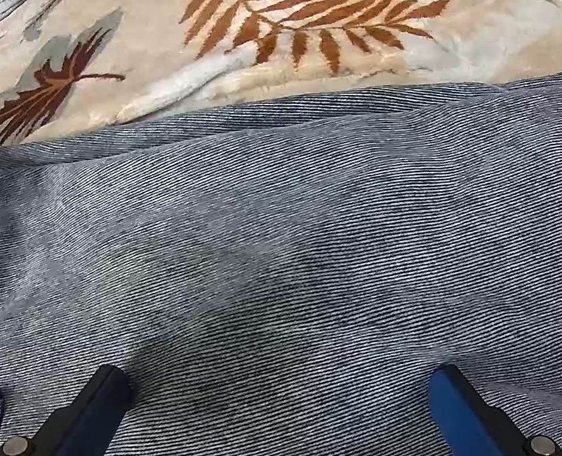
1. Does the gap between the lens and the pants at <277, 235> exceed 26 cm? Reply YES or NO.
NO
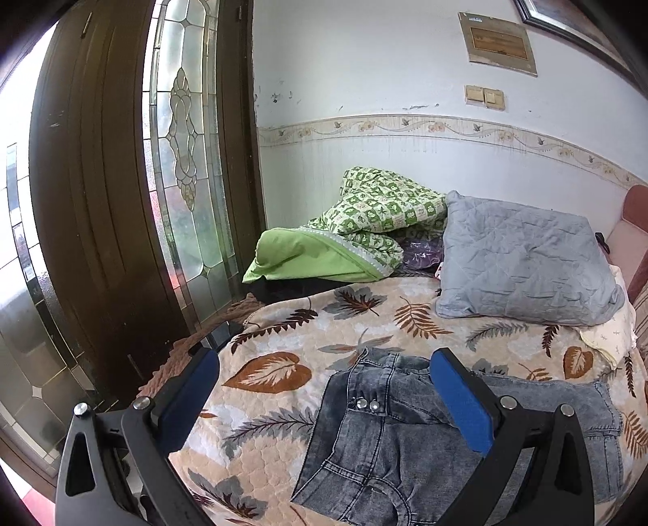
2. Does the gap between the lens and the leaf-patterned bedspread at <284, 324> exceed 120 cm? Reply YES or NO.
NO
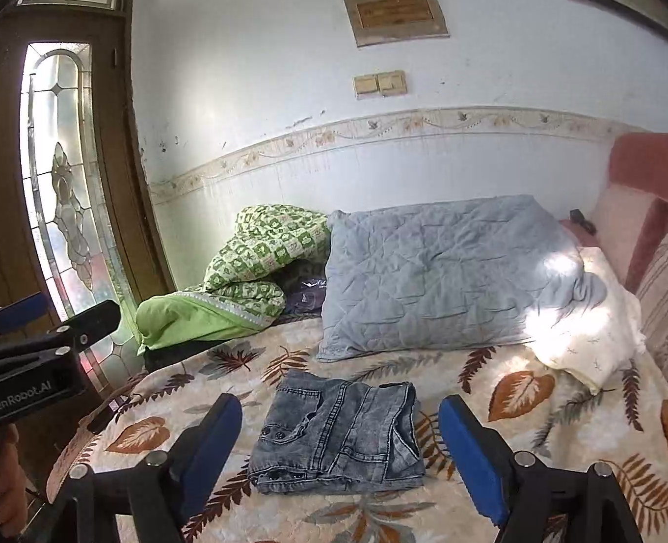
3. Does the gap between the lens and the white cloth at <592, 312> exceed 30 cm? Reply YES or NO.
YES
